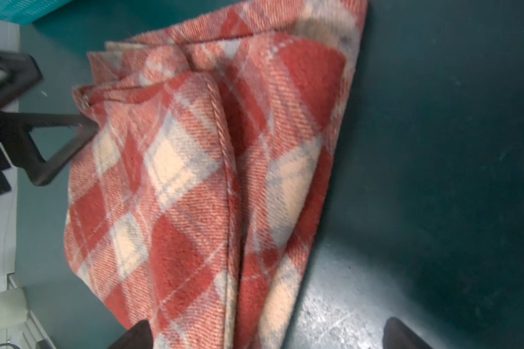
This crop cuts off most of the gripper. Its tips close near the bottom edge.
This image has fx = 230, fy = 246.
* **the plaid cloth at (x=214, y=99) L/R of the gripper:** left
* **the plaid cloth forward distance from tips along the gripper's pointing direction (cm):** 7
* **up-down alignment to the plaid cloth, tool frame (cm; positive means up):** +8
